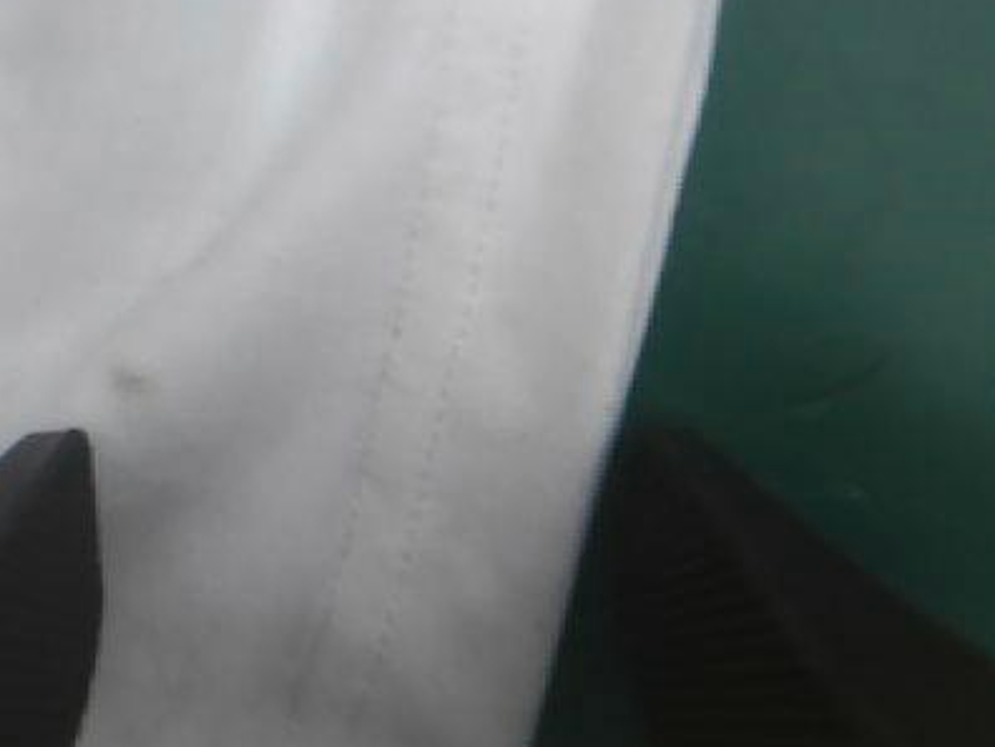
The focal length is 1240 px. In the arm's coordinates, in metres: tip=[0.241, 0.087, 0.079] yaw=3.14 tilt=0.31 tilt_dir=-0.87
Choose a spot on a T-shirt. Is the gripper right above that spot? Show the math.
T-shirt: pixel (41, 28)
Spot straight below the gripper: (357, 509)
Error right in the picture ≈ -0.035 m
Error up in the picture ≈ 0.048 m
Picture right, in the arm's axes = (cos(yaw), sin(yaw)) = (cos(3.14), sin(3.14)) = (-1.000, 0.002)
Picture up, in the arm's axes = (-sin(yaw), cos(yaw)) = (-0.002, -1.000)
Move = error right · picture right + error up · picture up = -0.035 · (-1.000, 0.002) + 0.048 · (-0.002, -1.000) = (0.035, -0.048) m
Goal = tip + move = (0.241, 0.087) + (0.035, -0.048) = (0.276, 0.039) m
Length of the move = √(0.035² + (-0.048)²) = 0.059 m
Lined up (within 0.02 m)? 0.059 ≥ 0.02, so no
